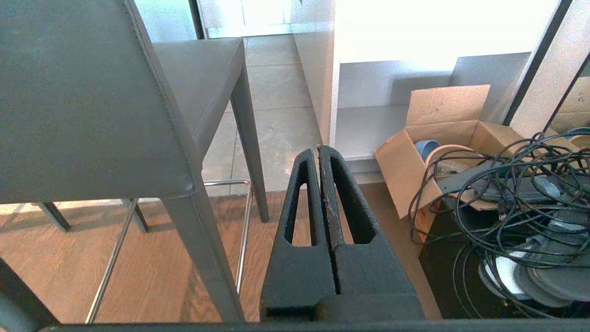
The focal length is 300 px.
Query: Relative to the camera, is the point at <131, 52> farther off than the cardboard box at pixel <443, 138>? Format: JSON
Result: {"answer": false}
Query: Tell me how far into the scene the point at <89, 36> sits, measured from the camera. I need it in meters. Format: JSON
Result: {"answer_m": 0.200}
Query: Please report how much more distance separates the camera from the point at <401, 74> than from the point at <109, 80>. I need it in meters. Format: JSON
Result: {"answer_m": 0.958}
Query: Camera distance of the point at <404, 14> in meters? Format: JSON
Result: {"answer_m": 0.701}
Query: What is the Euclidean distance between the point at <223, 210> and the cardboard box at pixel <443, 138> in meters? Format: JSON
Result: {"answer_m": 0.760}
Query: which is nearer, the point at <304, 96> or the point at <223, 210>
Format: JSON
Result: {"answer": "point at <223, 210>"}
